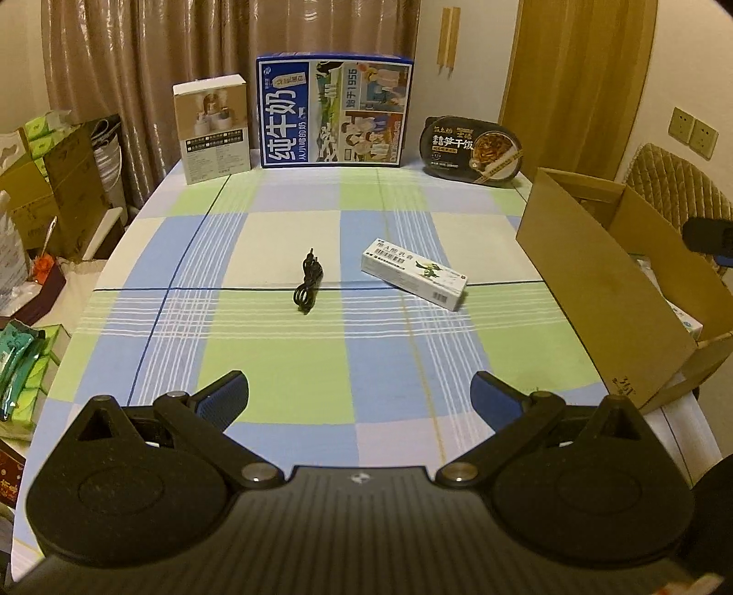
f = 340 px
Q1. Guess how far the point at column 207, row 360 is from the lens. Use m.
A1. Estimated at 0.311 m.

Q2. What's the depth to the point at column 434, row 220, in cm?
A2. The depth is 51.0 cm.

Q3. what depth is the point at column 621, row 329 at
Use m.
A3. The point at column 621, row 329 sits about 0.283 m away.

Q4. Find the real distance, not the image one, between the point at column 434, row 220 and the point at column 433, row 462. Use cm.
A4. I'd say 36.4 cm.

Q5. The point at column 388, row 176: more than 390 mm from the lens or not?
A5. yes

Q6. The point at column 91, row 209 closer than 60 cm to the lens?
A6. no

